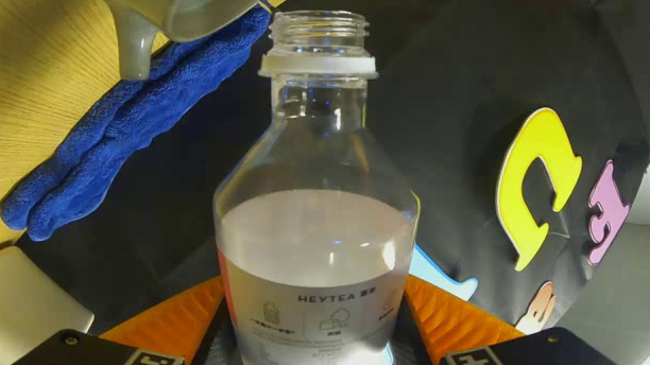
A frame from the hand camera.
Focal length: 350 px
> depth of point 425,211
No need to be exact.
50 cm
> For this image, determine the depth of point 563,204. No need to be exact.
66 cm
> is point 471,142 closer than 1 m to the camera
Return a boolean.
true
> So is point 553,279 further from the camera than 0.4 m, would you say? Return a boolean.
true
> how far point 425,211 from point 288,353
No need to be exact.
44 cm
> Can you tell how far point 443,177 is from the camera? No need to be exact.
50 cm
